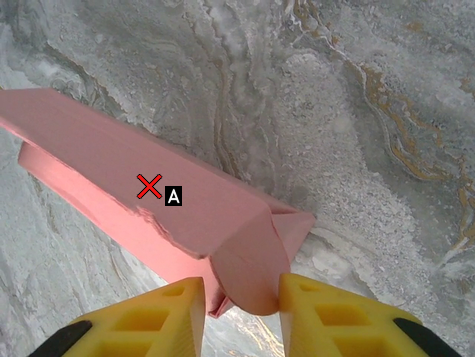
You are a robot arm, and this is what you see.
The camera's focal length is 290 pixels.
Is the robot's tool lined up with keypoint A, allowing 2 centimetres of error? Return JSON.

{"estimate": false}

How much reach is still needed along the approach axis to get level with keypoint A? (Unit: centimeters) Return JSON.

{"estimate_cm": 2.6}

